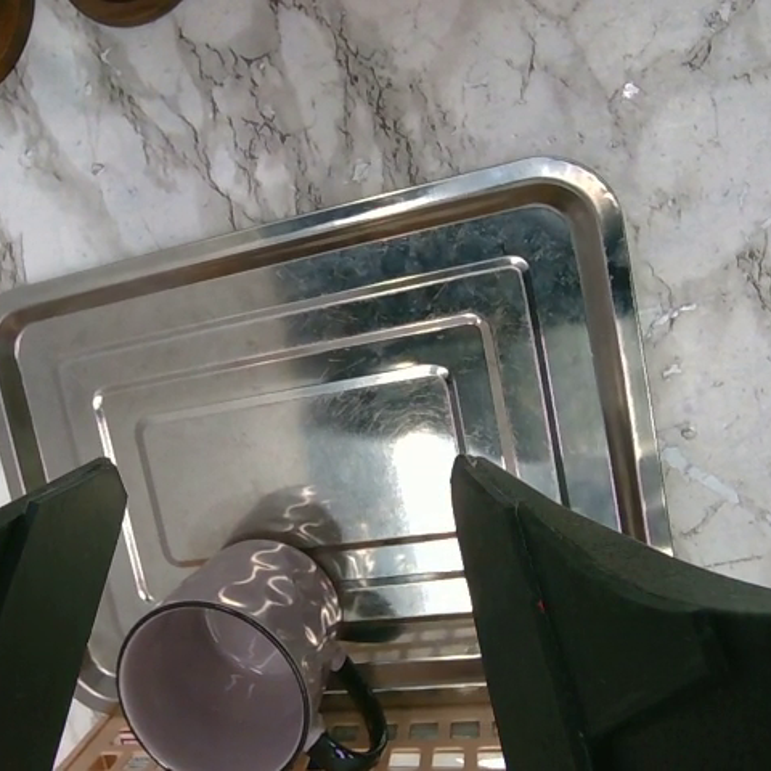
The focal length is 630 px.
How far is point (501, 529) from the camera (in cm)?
11.1
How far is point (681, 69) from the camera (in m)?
0.269
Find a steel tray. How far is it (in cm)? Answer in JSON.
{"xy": [297, 370], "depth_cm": 32.9}
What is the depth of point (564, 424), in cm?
30.1
